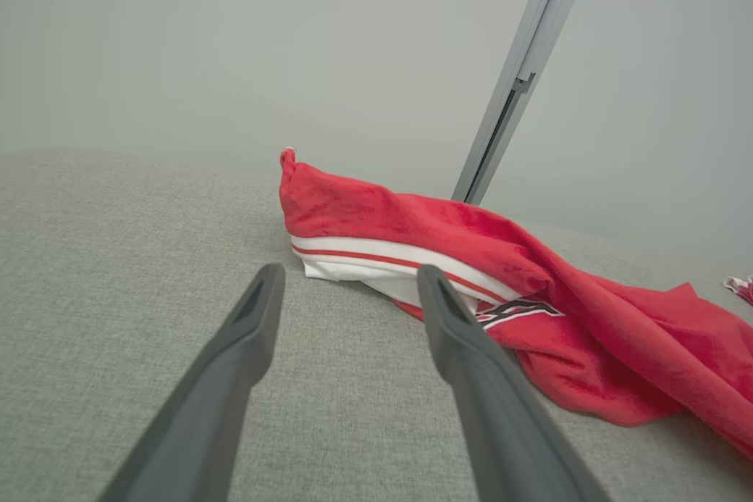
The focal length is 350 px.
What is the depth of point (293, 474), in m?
0.15
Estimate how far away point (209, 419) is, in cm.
6.1
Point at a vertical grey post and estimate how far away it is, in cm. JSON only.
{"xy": [516, 69], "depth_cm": 59.2}
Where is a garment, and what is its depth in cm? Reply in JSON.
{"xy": [635, 353], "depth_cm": 18.6}
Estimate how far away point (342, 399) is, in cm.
17.9
